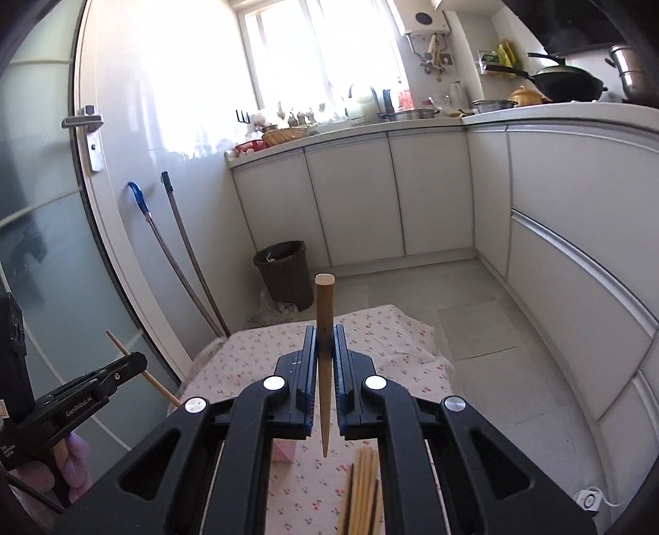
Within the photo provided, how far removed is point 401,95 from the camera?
136.4cm

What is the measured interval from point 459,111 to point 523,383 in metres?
1.363

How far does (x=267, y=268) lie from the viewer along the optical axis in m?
1.119

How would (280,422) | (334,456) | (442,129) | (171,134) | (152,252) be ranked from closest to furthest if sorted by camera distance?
(280,422) → (334,456) → (152,252) → (171,134) → (442,129)

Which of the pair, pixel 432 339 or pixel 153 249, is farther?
pixel 153 249

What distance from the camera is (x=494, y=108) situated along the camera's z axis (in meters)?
0.756

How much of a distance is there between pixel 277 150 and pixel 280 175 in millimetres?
126

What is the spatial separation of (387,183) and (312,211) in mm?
398

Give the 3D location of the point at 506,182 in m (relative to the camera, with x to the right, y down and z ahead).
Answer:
(0.688, -0.338, 0.741)

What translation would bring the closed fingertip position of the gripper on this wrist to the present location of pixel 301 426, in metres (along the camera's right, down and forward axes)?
(-0.008, 0.007, -0.067)

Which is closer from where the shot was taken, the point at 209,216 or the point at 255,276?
the point at 209,216

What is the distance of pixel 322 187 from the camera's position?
119.6cm

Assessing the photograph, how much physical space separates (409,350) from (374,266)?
88.7 centimetres

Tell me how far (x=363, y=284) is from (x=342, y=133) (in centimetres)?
76.9

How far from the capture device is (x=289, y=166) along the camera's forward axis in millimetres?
1163

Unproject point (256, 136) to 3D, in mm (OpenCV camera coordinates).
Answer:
(-391, -777, 1267)

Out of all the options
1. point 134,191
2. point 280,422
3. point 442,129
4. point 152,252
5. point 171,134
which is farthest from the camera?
point 442,129

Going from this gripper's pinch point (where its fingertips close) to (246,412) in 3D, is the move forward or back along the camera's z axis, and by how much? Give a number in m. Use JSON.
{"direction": "back", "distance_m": 0.069}

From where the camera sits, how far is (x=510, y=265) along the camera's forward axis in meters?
0.843

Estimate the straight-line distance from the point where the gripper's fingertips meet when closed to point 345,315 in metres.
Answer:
0.563

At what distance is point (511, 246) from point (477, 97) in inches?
40.24

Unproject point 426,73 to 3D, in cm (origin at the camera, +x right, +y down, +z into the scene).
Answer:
(68.7, -134.5, 122.8)

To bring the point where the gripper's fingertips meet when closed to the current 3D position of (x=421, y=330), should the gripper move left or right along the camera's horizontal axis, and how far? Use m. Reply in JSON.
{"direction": "right", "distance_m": 0.245}

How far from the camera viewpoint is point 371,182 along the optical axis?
115.4cm

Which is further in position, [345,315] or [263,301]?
[263,301]

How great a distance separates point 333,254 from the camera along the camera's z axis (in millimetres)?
1361

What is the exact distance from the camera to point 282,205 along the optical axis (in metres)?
1.262
